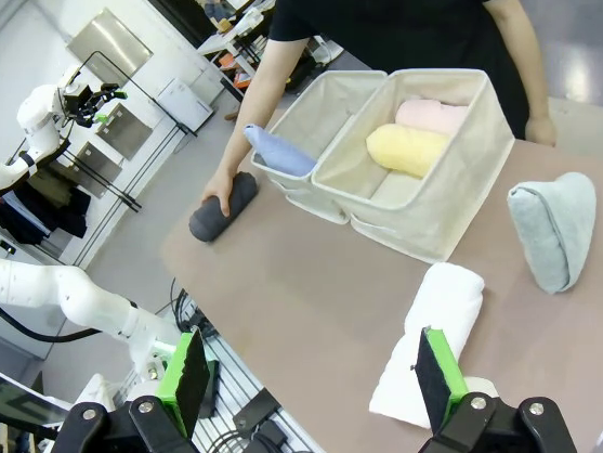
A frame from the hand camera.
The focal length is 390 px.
The surface at <575, 105> has a depth from the camera of 1.52 meters.
The 3D distance between the surface at <428, 123> and the surface at <27, 90> comes to 4.17 meters.
Relative to the camera, the surface at <428, 123> sits at a depth of 0.66 meters.
The surface at <27, 90> is at a depth of 3.21 meters.
Of the surface at <487, 225> and the surface at <34, 77>, the camera is farther from the surface at <34, 77>.
The distance from the surface at <283, 371> to the surface at <487, 225> is 0.41 meters.
